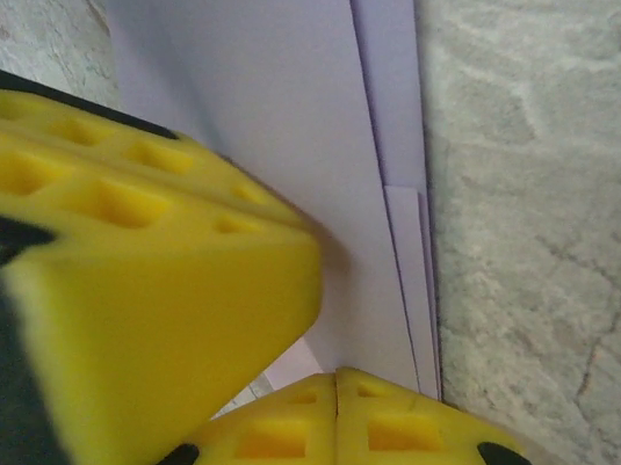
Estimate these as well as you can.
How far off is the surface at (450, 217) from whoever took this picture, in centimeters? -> 6.6 cm.
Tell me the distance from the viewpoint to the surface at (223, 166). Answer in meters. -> 0.080 m.
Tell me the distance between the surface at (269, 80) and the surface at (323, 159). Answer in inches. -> 0.7 in.
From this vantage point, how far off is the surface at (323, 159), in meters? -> 0.080 m.
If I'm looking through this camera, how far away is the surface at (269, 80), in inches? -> 3.3 in.
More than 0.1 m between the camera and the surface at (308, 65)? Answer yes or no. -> No.
